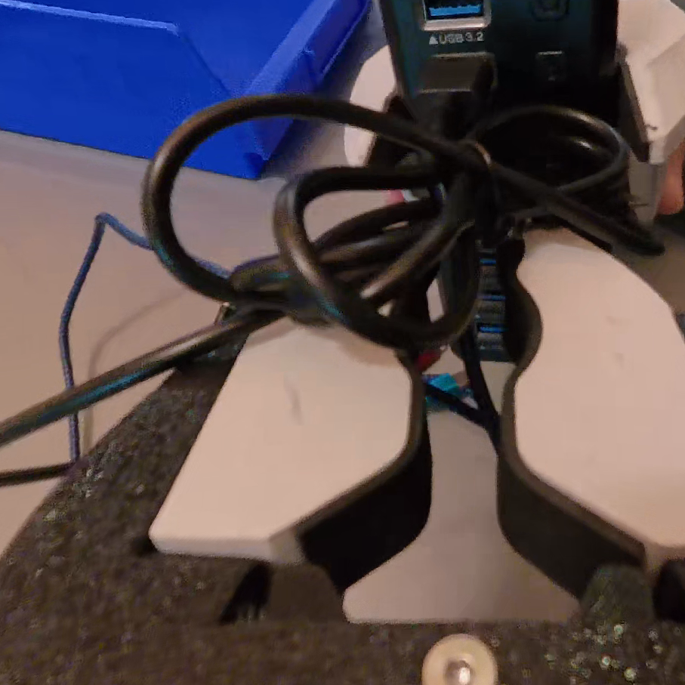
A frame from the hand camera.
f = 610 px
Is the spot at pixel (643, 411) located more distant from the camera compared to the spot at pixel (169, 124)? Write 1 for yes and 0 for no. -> 0
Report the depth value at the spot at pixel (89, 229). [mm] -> Approx. 344 mm
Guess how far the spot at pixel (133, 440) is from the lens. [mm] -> Approx. 82 mm
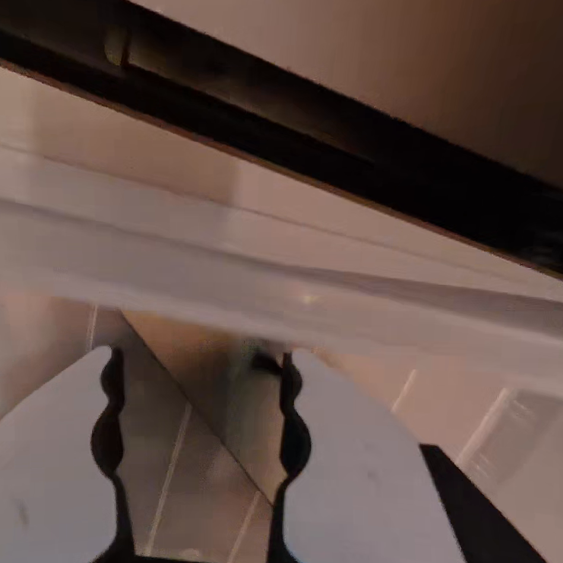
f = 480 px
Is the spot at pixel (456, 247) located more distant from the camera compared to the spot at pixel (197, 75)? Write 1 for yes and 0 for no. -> 1
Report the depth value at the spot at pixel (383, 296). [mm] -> Approx. 150 mm
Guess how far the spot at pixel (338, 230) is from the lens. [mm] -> Approx. 144 mm
